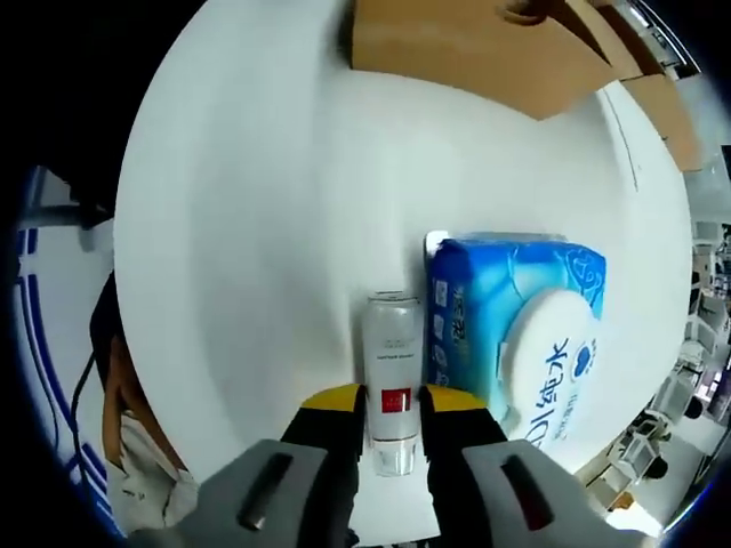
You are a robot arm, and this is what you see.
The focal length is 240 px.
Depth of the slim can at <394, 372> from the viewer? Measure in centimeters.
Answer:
9.5 cm
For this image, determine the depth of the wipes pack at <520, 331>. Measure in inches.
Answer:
3.0 in
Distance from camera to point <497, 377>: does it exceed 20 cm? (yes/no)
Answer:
no
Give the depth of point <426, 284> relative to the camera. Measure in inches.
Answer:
5.4 in
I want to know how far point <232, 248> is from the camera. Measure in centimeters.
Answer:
12.4 cm
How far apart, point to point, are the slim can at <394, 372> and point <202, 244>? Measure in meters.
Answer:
0.137 m
